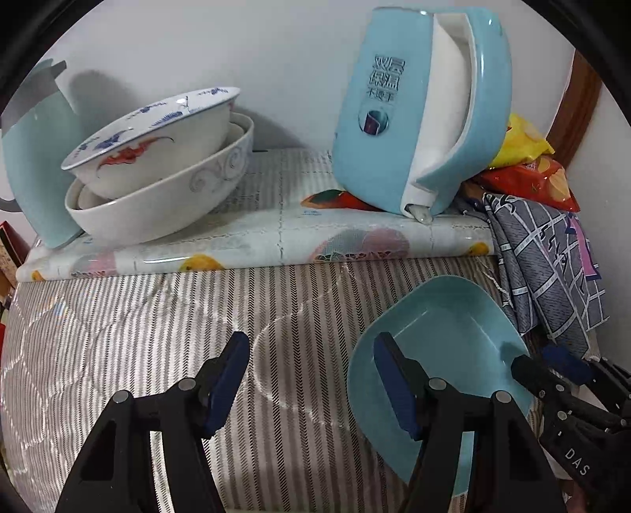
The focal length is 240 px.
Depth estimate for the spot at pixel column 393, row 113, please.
5.8 in

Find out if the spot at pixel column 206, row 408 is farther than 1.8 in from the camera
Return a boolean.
true

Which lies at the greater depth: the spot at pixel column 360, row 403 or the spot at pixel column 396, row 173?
the spot at pixel column 396, row 173

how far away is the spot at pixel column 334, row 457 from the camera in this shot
4.7 in

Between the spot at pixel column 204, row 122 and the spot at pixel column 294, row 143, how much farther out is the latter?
6.5 in

